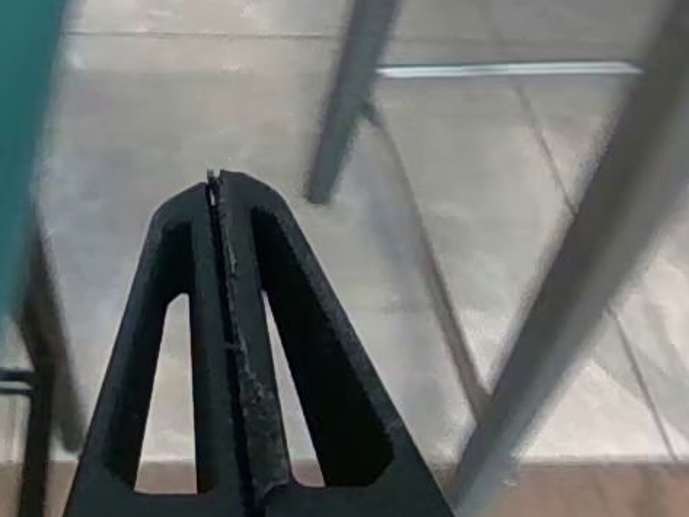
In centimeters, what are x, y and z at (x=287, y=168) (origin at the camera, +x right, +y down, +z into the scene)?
(-7.3, -11.0, 115.6)

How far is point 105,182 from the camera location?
3.561 ft

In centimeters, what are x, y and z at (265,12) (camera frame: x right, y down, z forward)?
(-11.6, -35.4, 135.0)

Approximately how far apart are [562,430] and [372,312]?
21.9 cm

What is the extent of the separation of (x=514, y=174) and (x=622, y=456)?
38.1 cm

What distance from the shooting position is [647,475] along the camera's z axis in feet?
3.228

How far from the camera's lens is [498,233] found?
1.156 m

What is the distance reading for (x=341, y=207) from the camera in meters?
1.136

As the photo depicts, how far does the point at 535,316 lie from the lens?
0.635 meters

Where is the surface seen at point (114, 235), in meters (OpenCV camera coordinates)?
(-0.260, -0.026, 1.036)

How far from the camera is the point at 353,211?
3.713 ft

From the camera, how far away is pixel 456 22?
4.637ft

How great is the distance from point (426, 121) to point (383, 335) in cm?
35.6

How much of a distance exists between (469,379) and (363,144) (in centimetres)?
44.4

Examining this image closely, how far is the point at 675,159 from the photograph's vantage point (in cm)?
53.1

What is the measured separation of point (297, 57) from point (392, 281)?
1.283ft

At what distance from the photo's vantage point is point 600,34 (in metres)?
1.452
